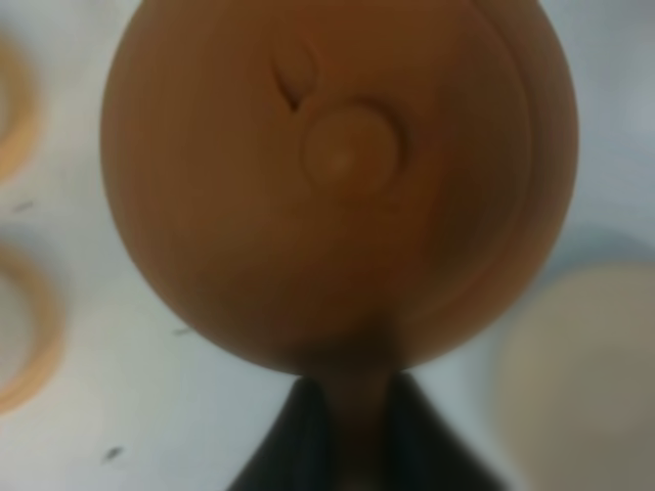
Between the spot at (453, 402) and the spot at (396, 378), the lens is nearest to the spot at (396, 378).
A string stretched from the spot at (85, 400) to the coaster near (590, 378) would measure 0.217m.
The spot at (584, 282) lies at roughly 0.273m from the camera.
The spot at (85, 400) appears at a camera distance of 0.266m.
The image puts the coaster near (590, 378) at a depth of 0.274m.
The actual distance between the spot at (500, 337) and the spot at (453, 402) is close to 0.035m.
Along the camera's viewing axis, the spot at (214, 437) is 0.265m out.
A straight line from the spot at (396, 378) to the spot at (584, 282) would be 0.189m long.
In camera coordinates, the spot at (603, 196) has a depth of 0.274m.
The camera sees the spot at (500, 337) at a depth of 0.272m.
